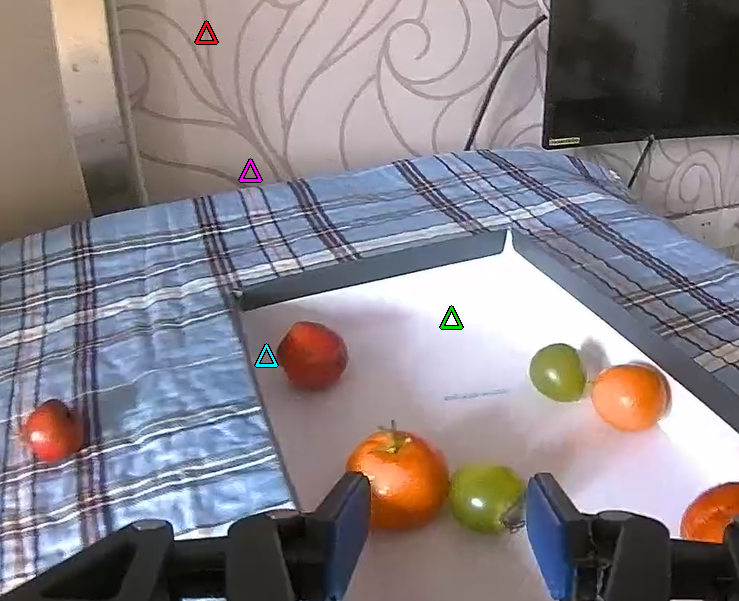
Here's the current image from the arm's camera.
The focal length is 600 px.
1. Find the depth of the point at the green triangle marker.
13.6 inches
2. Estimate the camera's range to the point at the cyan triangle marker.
12.4 inches
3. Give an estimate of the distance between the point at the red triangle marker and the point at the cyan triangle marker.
16.3 inches
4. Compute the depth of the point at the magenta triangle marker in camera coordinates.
26.0 inches
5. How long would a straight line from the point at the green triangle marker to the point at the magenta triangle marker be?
15.6 inches
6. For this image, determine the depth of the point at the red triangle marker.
22.4 inches
